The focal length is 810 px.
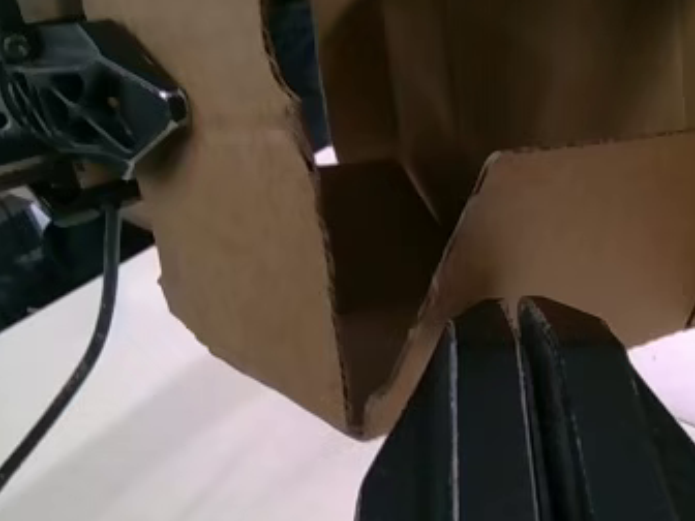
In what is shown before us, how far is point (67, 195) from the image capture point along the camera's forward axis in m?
0.19

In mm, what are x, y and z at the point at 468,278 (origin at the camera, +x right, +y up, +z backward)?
(15, -2, -96)

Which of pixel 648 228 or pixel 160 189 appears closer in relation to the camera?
pixel 648 228

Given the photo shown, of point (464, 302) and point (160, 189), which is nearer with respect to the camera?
point (464, 302)

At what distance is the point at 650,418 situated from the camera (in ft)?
0.22

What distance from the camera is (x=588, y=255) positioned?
0.337ft

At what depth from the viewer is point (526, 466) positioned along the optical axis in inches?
2.54

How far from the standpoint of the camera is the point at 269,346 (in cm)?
12.2

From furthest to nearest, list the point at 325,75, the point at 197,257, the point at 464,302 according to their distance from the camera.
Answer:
the point at 325,75 > the point at 197,257 > the point at 464,302

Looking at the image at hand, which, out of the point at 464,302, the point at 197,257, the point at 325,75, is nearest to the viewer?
the point at 464,302

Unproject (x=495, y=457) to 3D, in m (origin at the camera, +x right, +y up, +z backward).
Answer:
(0.012, -0.016, -0.065)

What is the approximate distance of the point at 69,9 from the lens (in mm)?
182

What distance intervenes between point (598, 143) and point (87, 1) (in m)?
0.11

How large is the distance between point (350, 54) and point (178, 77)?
0.08 metres

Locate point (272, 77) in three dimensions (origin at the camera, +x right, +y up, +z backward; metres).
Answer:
(-0.009, 0.022, -0.099)

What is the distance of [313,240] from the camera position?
0.330 feet

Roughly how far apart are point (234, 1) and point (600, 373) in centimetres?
6.3

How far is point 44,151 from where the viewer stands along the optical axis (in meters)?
0.17

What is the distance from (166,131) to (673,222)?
76 mm

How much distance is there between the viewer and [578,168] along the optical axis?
0.313 ft

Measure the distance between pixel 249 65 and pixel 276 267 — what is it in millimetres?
27

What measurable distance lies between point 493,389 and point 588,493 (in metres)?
0.01
